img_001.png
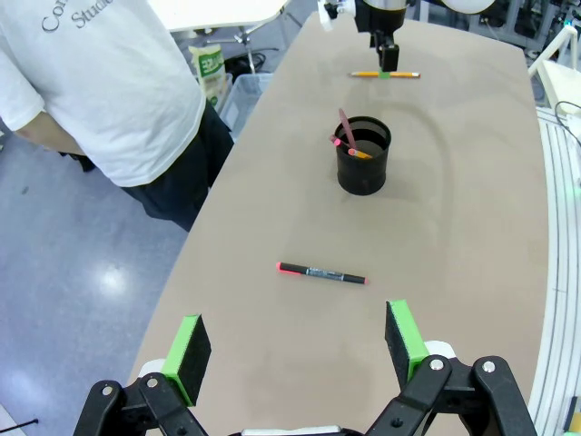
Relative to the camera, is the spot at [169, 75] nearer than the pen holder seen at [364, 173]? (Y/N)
N
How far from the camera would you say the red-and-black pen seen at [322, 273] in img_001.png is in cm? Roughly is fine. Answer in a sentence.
It's 48 centimeters away.
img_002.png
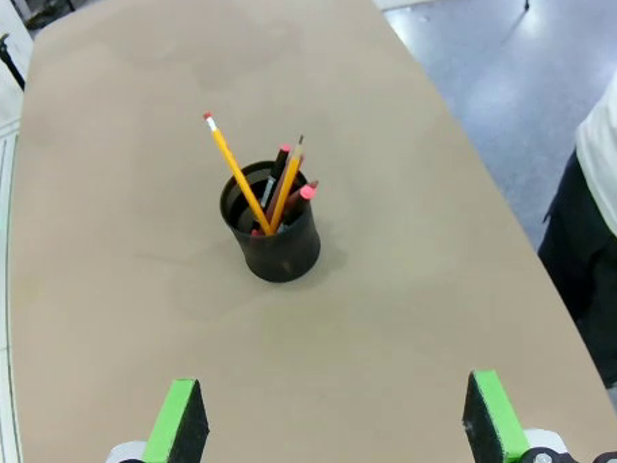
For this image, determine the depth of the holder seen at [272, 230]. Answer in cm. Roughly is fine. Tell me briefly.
Approximately 44 centimeters.
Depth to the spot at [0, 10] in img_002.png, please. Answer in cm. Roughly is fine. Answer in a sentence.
It's roughly 163 centimeters from the lens.
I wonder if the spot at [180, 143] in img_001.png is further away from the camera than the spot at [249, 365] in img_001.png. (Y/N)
Y
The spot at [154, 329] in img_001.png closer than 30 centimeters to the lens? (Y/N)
N
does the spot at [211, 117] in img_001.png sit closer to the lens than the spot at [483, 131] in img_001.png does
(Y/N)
N
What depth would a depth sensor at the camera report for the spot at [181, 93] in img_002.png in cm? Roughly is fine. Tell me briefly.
About 66 centimeters from the camera.
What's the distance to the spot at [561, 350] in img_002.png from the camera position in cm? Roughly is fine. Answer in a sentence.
Its depth is about 43 centimeters.
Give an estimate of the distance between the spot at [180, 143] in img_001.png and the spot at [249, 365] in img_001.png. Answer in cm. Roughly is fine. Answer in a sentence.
I'd say 53 centimeters.
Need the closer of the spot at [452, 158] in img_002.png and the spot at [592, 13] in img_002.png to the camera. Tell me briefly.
Should be the spot at [452, 158] in img_002.png.
